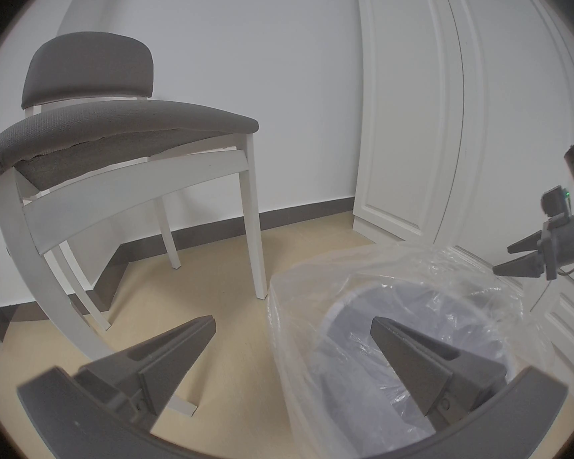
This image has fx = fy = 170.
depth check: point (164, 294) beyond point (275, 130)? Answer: No
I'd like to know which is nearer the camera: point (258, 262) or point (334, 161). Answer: Point (258, 262)
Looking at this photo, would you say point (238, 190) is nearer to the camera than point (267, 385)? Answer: No
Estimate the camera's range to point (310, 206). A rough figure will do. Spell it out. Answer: Ninety-three centimetres
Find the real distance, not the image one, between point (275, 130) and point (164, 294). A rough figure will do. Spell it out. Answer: Seventy-six centimetres
